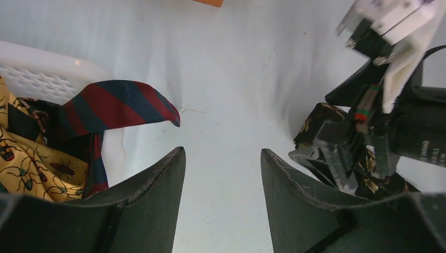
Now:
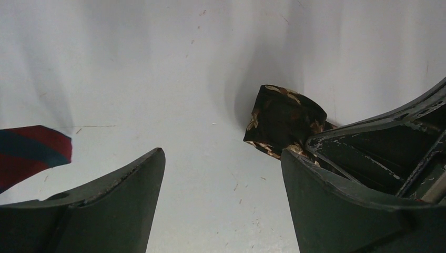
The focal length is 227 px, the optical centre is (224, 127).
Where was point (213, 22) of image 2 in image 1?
[279, 55]
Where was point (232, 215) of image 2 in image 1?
hidden
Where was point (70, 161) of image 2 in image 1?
[179, 126]
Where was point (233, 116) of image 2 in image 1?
[286, 123]
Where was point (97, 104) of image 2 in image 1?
[197, 96]
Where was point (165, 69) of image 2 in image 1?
[243, 81]
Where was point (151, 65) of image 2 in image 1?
[235, 77]
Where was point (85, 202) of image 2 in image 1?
on the gripper
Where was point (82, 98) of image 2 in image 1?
[190, 91]
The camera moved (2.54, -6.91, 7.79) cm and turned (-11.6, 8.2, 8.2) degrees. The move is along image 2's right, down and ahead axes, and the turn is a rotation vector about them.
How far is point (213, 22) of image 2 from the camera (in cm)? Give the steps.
Match in image 1: (279, 55)
Lens distortion: small
With the camera's turn undone = (279, 55) rotated by (11.6, -8.2, -8.2) degrees = (234, -3)
Parallax in y = -3 - 22 = -25 px
Pixels from centre = -3 - 127 = -130 px
Depth = (focal length * move down - pixels from centre * move ahead) / parallax = (227 * (-6.91) - (-130) * 7.79) / (-25) = (-1568.57 - (-1012.7)) / (-25) = -555.87 / (-25) = 22.2 cm
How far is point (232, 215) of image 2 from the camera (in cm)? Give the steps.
Match in image 1: hidden, so can't triangulate
Depth by eye ≈ 25.6 cm
